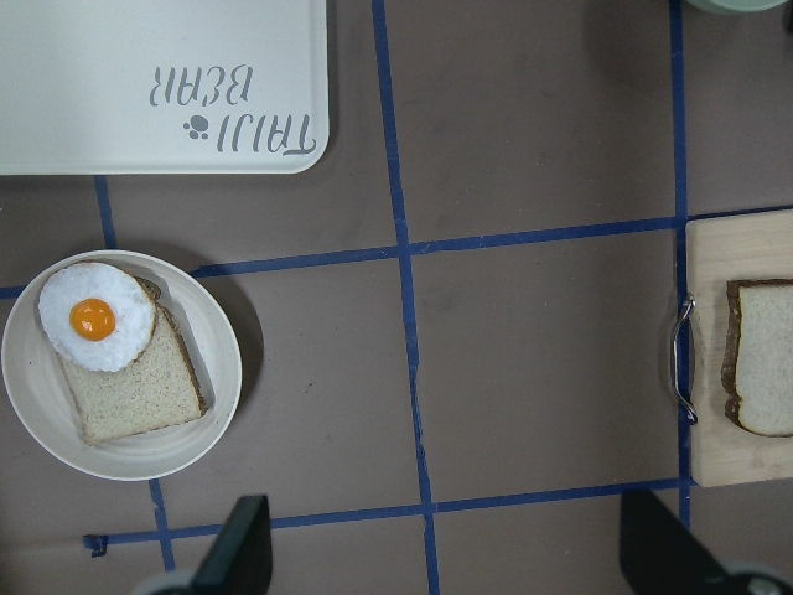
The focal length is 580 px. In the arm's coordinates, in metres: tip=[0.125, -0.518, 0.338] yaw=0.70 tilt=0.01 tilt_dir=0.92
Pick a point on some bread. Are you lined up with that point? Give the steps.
Bread: pixel (758, 353)
Where the gripper would land: (410, 321)
Error right in the image ≈ 0.289 m
Error up in the image ≈ -0.031 m
Image right, in the arm's axes = (cos(yaw), sin(yaw)) = (cos(0.70), sin(0.70)) = (0.765, 0.644)
Image up, in the arm's axes = (-sin(yaw), cos(yaw)) = (-0.644, 0.765)
Move = error right × image right + error up × image up = 0.289 × (0.765, 0.644) + (-0.031) × (-0.644, 0.765) = (0.241, 0.162) m
Goal = tip + move = (0.125, -0.518) + (0.241, 0.162) = (0.366, -0.356) m
Length of the move = √(0.241² + 0.162²) = 0.290 m
Lined up (within 0.02 m)? 0.290 ≥ 0.02, so no
